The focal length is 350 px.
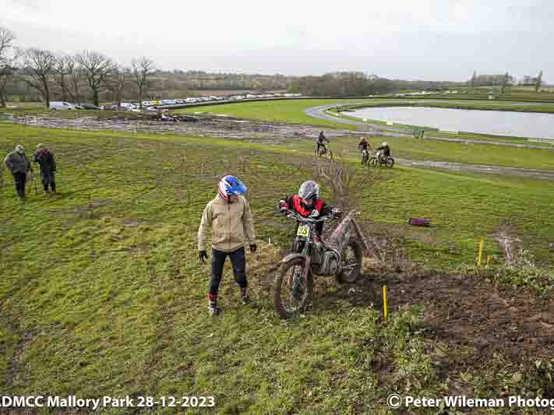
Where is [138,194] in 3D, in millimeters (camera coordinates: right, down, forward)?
(-5536, -532, 14017)

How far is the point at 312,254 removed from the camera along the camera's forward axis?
594 centimetres

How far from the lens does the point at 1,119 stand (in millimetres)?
37638

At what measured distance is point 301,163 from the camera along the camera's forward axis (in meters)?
20.7

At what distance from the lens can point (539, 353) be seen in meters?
3.99

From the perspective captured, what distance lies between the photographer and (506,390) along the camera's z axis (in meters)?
3.58

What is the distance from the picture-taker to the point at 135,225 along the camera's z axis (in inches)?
431

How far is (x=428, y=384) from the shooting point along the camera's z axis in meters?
3.85

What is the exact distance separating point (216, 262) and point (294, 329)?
1.80 m

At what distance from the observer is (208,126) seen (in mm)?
45399

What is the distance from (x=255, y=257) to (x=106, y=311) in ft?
11.2

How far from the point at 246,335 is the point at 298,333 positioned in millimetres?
854

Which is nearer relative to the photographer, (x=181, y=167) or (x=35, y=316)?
(x=35, y=316)

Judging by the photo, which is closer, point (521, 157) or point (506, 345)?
point (506, 345)

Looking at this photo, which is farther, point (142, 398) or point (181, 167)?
point (181, 167)

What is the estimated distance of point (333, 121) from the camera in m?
60.0

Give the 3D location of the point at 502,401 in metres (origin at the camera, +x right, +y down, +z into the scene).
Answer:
(2.32, 1.99, 3.48)

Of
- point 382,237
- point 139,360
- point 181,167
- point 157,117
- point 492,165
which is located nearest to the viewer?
point 139,360

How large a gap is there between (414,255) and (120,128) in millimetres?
35846

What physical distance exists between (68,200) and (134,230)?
4.34 metres

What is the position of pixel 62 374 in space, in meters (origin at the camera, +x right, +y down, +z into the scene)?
(-3.11, 2.42, 5.12)

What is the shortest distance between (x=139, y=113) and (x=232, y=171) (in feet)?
136

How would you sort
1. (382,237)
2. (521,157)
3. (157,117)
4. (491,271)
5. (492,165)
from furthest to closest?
(157,117), (521,157), (492,165), (382,237), (491,271)
